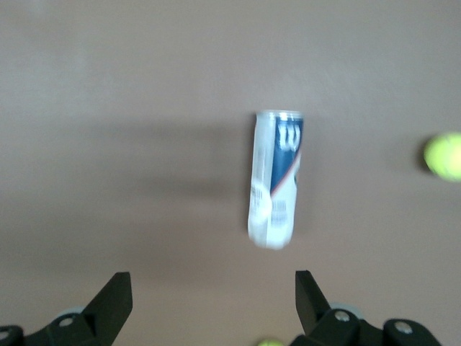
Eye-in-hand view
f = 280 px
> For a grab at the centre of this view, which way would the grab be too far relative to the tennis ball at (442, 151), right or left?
Left.
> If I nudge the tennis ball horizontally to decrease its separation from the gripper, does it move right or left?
Left.
